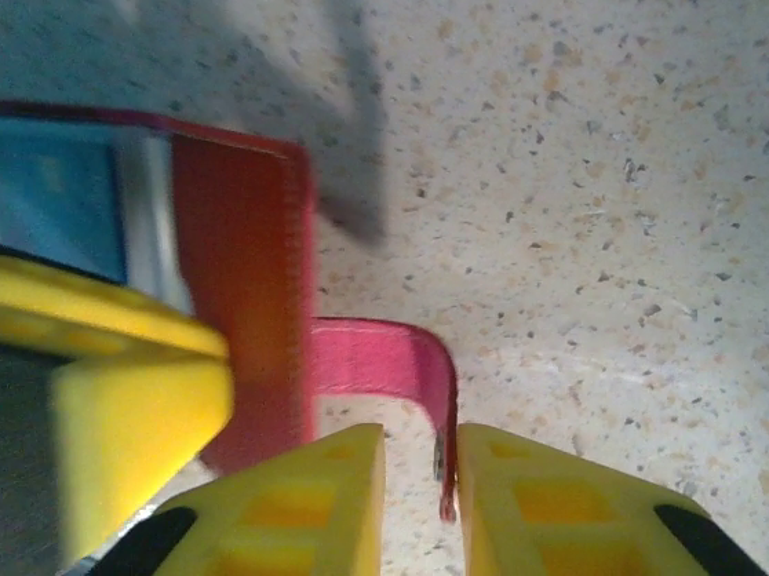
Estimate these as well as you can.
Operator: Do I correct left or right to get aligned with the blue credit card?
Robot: left
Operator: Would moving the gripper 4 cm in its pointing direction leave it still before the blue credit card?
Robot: Yes.
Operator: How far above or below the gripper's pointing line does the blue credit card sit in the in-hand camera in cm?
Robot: up by 2.4
